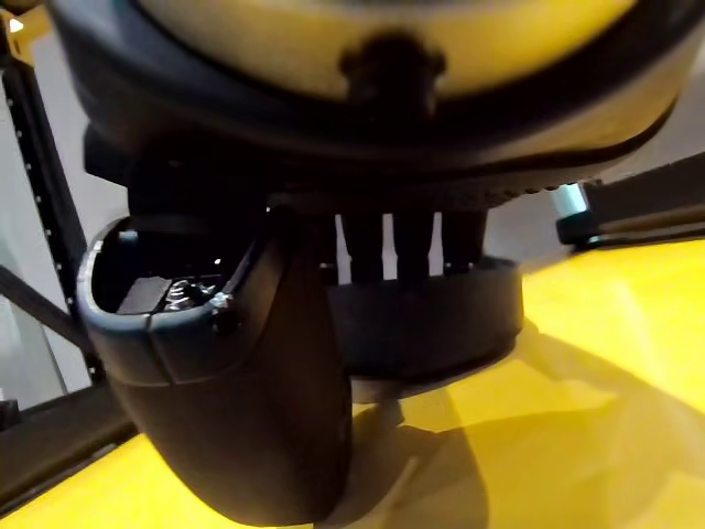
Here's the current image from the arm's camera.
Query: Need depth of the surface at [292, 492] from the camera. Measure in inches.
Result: About 2.8 in
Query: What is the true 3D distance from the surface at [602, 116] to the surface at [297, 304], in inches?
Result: About 2.5 in
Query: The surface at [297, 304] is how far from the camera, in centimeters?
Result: About 6.6 cm
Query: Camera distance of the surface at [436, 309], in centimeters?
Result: About 10.2 cm
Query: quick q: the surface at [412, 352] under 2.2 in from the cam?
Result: No
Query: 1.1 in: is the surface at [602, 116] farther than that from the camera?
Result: Yes
